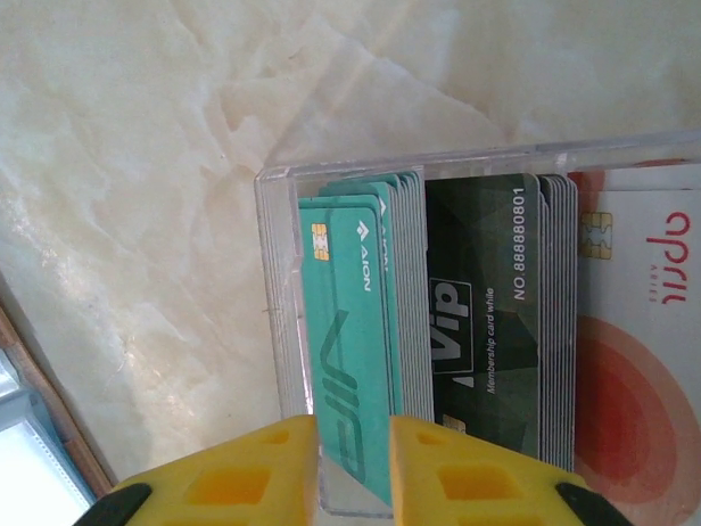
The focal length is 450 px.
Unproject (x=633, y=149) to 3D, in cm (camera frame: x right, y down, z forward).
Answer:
(10.2, -4.1, 15.9)

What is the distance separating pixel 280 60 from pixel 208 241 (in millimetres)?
69

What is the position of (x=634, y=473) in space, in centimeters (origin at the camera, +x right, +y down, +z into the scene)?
(6.7, 5.0, 10.4)

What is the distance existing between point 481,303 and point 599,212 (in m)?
0.035

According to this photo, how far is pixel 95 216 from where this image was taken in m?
0.163

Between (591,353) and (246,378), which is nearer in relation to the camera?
(591,353)

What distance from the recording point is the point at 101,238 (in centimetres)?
16.4

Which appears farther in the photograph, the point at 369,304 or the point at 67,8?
the point at 67,8

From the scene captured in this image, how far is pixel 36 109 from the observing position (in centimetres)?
15.7

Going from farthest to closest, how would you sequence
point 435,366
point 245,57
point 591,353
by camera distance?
point 245,57 → point 435,366 → point 591,353

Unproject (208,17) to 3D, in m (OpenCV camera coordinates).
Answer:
(-0.048, -0.083, 0.152)

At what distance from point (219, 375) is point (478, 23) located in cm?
15.8

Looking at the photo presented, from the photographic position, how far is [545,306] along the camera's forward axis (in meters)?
0.107

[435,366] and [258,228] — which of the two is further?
[258,228]

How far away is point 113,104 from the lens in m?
0.157

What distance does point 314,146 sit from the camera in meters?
0.159

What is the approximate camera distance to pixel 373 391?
12.5 centimetres

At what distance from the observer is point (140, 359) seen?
0.564ft

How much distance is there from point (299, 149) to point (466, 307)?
0.081 meters

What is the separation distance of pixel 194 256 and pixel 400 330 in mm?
90

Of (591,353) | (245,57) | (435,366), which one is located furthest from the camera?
(245,57)

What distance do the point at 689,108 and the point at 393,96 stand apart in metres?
0.105

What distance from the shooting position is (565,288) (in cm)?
10.6
